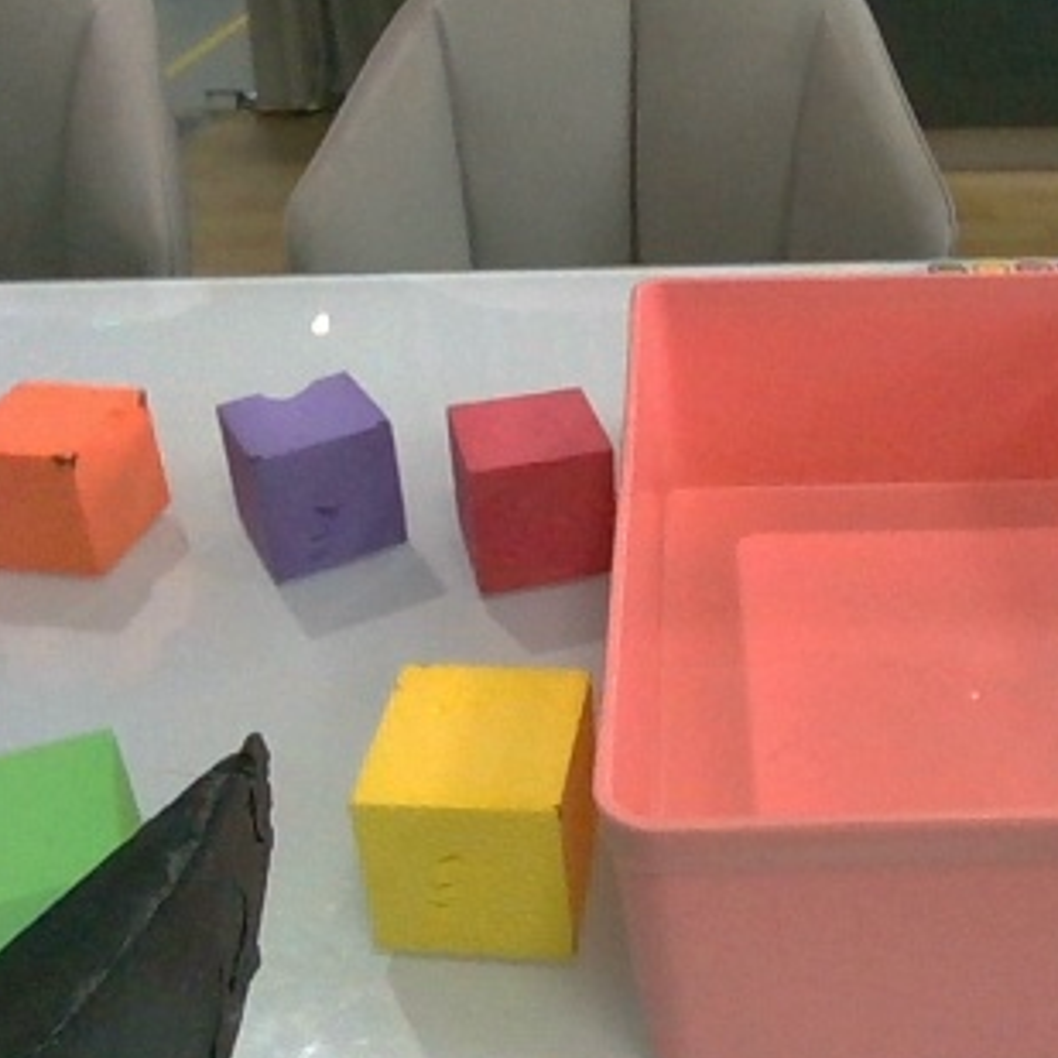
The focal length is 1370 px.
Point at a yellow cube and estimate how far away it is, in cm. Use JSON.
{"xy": [474, 816], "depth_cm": 37.6}
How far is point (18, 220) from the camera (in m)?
1.062
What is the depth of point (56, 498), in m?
0.566
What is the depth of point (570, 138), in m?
1.053
